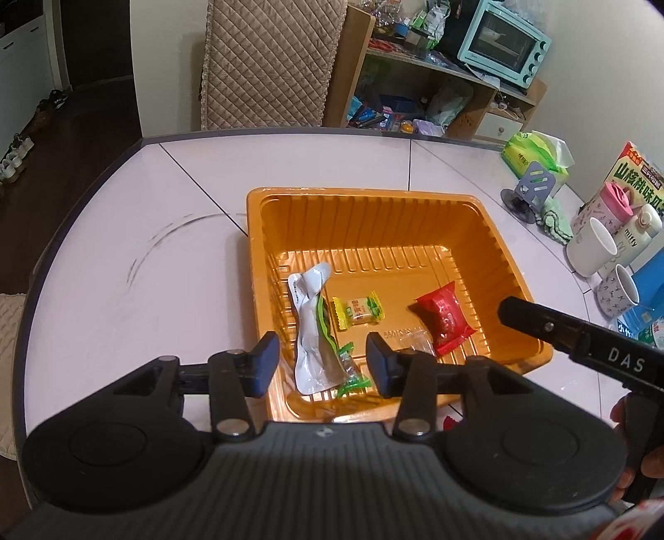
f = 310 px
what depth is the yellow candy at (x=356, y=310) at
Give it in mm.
It's about 288 mm away.
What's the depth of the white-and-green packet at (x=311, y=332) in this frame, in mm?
Roughly 255 mm from the viewpoint.
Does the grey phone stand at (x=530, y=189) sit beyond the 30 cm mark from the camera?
yes
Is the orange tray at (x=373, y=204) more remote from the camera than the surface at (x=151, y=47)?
no
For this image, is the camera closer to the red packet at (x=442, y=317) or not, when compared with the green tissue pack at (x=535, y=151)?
yes
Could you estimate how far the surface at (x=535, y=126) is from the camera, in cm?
About 107.0 cm from the camera.
